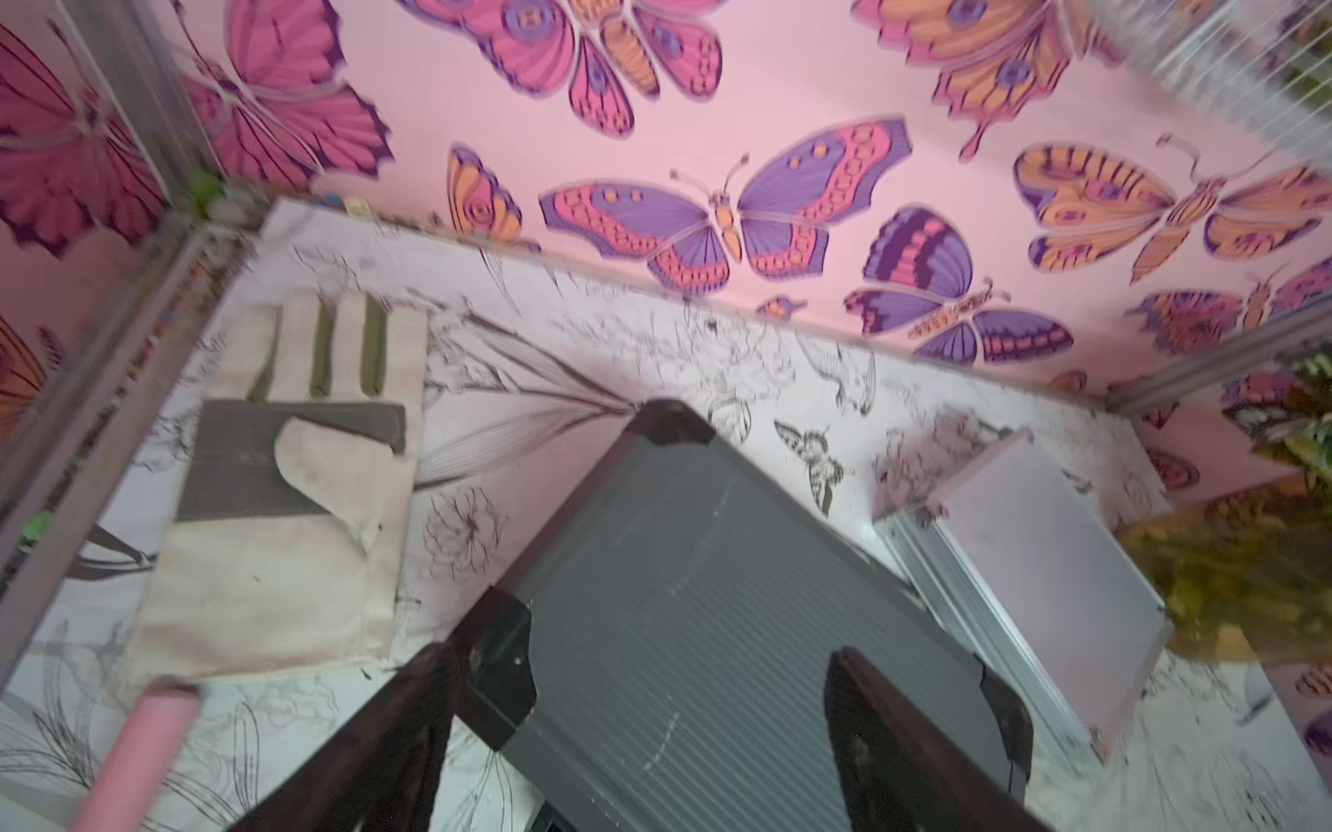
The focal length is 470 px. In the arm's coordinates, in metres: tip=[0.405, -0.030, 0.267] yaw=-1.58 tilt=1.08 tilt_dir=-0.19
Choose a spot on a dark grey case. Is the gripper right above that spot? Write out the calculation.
Dark grey case: pixel (691, 591)
Going straight down, the gripper lands at: (539, 708)
Offset right in the image: about 0.079 m
Offset up in the image: about 0.056 m
Image right, in the arm's axes = (cos(yaw), sin(yaw)) = (cos(-1.58), sin(-1.58)) = (-0.009, -1.000)
Image up, in the arm's axes = (-sin(yaw), cos(yaw)) = (1.000, -0.009)
Move = offset right * image right + offset up * image up = 0.079 * (-0.009, -1.000) + 0.056 * (1.000, -0.009) = (0.055, -0.080) m
New position = tip + move = (0.405, -0.030) + (0.055, -0.080) = (0.460, -0.110) m
Length of the move = sqrt(0.055^2 + (-0.080)^2) = 0.097 m
Lined up (within 0.02 m)? 0.097 >= 0.02, so no
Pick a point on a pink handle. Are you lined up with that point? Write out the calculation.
Pink handle: pixel (150, 740)
Going straight down, the gripper lands at: (539, 708)
Offset right in the image: about -0.181 m
Offset up in the image: about -0.013 m
Image right, in the arm's axes = (cos(yaw), sin(yaw)) = (cos(-1.58), sin(-1.58)) = (-0.009, -1.000)
Image up, in the arm's axes = (-sin(yaw), cos(yaw)) = (1.000, -0.009)
Move = offset right * image right + offset up * image up = -0.181 * (-0.009, -1.000) + (-0.013) * (1.000, -0.009) = (-0.011, 0.181) m
New position = tip + move = (0.405, -0.030) + (-0.011, 0.181) = (0.394, 0.151) m
Length of the move = sqrt((-0.011)^2 + 0.181^2) = 0.181 m
Lined up (within 0.02 m)? 0.181 >= 0.02, so no
